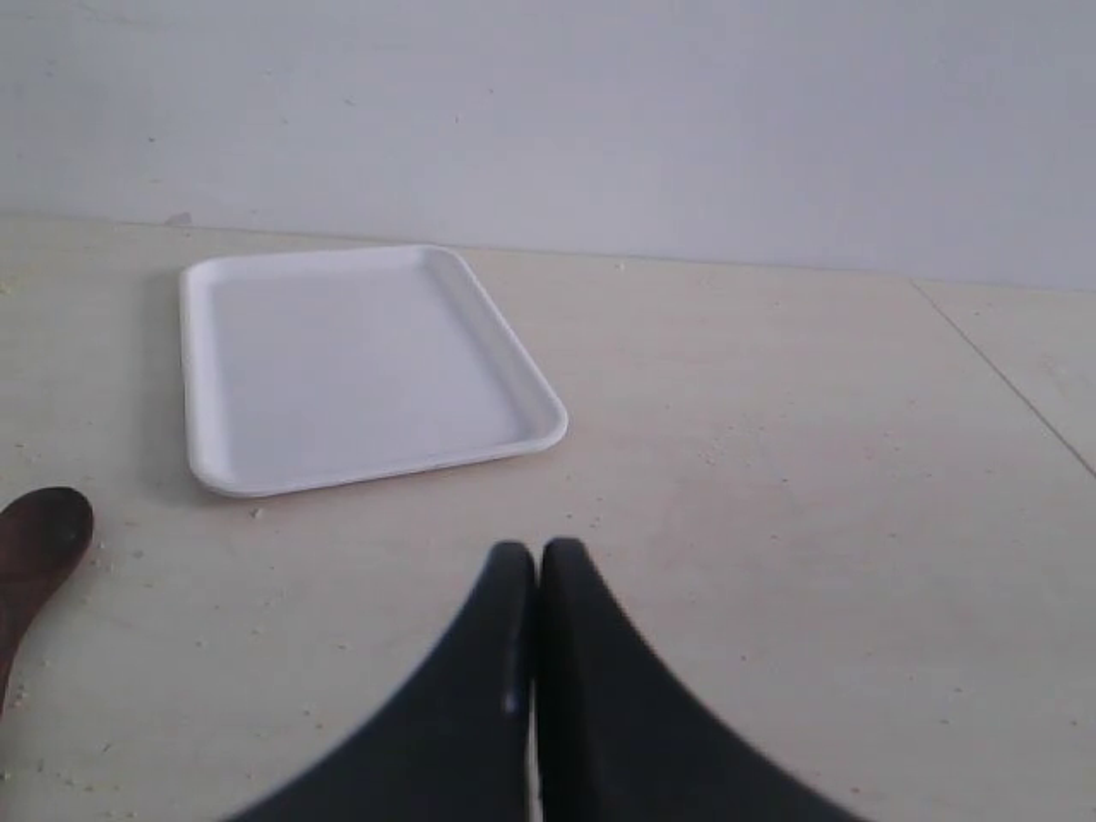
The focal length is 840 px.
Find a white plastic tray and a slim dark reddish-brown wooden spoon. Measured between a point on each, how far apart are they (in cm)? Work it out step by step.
White plastic tray: at (363, 363), depth ≈ 51.7 cm
Slim dark reddish-brown wooden spoon: at (47, 523), depth ≈ 35.8 cm
Offset in the image plane ≈ 12.0 cm
Depth offset = 51.7 − 35.8 = 15.9 cm
Total distance = √(offset in the image plane² + depth offset²) = √(12.0² + 15.9²) = 19.9 cm
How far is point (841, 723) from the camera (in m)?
0.33
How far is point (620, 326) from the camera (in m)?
0.59
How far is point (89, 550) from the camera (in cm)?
36.9
